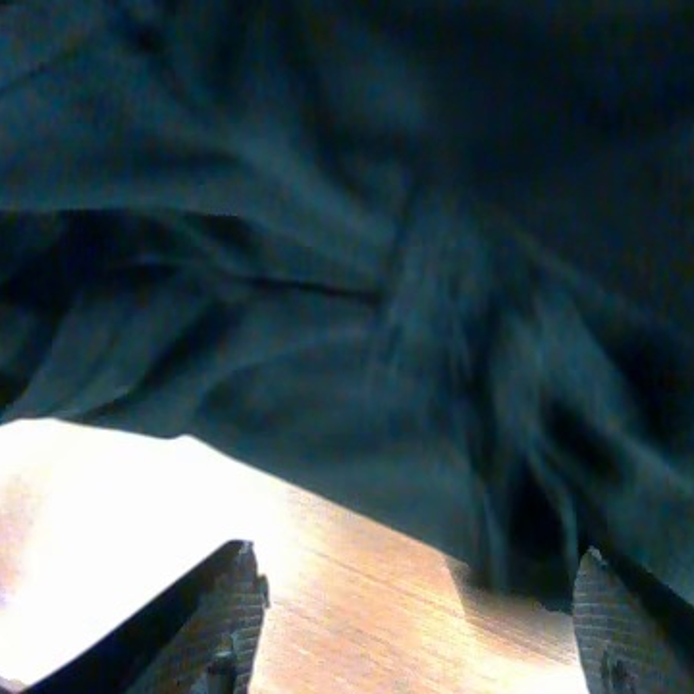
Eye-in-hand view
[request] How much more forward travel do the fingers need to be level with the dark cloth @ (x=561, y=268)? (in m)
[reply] 0.090
